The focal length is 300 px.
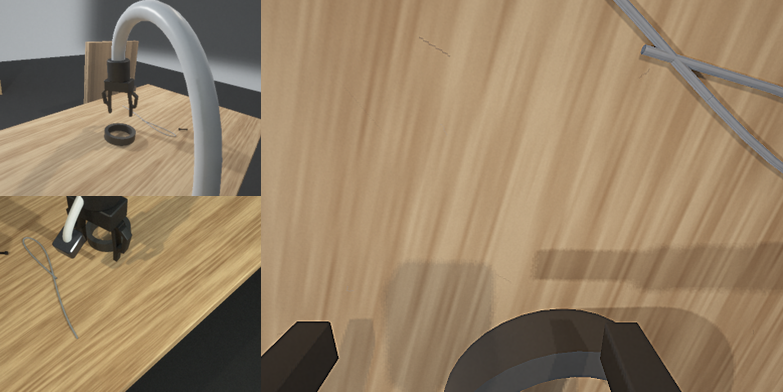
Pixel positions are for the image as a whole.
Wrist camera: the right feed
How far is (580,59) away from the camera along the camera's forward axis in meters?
0.104

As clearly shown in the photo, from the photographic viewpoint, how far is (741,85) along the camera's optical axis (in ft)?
0.374

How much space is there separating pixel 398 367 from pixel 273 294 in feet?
0.186

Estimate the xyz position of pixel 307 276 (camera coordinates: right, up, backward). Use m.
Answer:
(-0.080, -0.030, -0.111)

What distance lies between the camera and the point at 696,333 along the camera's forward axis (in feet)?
0.472

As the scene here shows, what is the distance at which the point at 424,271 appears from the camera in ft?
0.383

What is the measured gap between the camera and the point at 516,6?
0.317 feet

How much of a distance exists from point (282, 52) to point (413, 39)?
0.039 m

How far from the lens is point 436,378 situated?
5.16 inches

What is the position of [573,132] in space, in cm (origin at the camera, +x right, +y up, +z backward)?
(1.8, 2.3, -11.0)

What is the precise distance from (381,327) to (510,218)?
0.224ft

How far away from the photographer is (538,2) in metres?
0.097

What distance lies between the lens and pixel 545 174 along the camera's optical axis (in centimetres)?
11.3

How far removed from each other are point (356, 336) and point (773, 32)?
194 millimetres

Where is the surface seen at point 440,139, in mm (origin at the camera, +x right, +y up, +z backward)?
(-28, 20, -104)

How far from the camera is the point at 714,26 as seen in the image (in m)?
0.107
